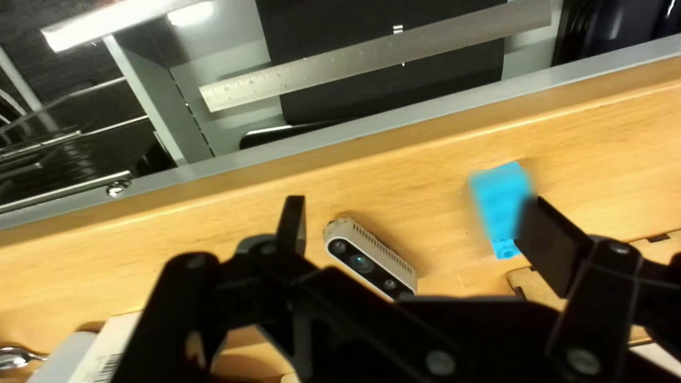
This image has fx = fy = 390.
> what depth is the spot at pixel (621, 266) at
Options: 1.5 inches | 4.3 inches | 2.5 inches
4.3 inches
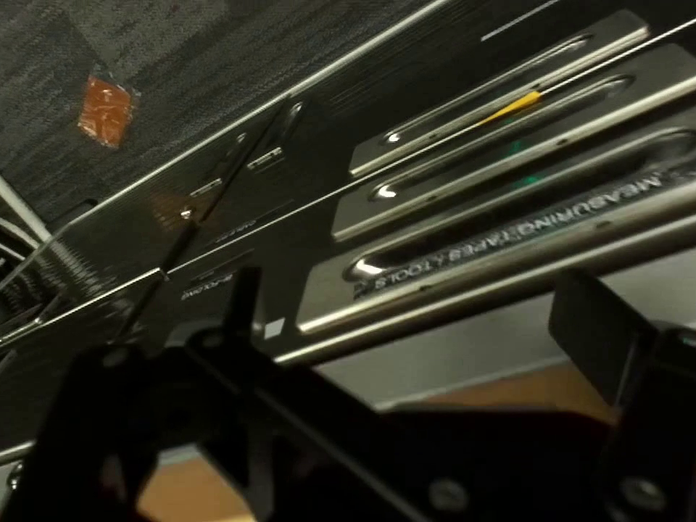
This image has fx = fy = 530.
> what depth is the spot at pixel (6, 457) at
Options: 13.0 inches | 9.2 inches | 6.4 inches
13.0 inches
